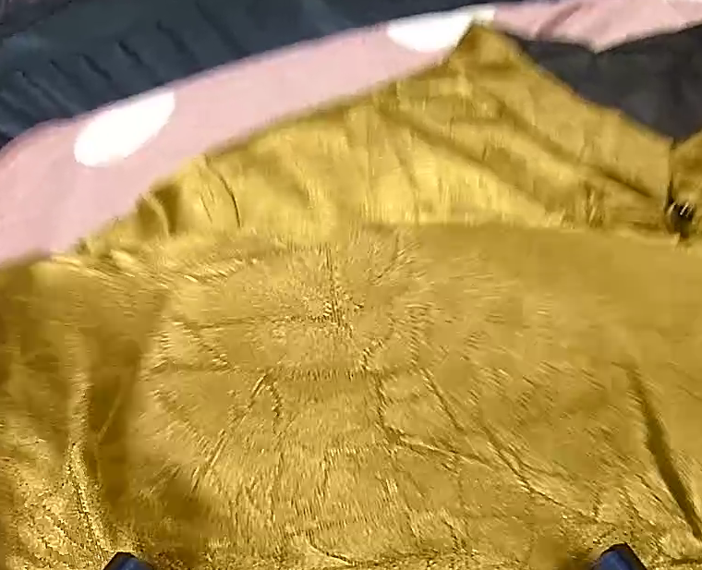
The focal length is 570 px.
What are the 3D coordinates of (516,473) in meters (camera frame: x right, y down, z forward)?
(0.037, 0.041, 0.117)

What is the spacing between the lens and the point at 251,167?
0.228 meters

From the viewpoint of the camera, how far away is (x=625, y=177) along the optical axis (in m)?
0.204

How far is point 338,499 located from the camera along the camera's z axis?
11.6cm

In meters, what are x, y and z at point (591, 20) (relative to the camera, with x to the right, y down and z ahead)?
(0.135, -0.160, 0.288)

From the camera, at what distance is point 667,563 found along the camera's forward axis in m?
0.101

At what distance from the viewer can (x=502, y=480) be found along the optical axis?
116mm

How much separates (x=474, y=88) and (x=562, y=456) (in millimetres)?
164

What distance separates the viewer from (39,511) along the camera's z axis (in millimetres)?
125

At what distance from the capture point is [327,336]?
14.2 centimetres

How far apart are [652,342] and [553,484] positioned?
1.69 inches

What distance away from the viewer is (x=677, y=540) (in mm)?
103

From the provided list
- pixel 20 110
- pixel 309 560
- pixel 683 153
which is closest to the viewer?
pixel 309 560

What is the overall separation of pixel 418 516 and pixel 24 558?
103mm

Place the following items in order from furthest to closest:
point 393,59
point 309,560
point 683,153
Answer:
1. point 393,59
2. point 683,153
3. point 309,560

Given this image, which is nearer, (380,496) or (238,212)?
(380,496)

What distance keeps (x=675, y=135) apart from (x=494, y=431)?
0.165 m

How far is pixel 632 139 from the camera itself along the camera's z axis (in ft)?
0.682

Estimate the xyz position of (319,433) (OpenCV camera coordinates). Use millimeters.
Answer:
(-7, 34, 127)

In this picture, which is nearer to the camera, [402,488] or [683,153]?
[402,488]

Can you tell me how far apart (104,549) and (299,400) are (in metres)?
0.061

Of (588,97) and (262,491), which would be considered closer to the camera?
(262,491)

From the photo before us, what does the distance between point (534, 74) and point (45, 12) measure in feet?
2.855
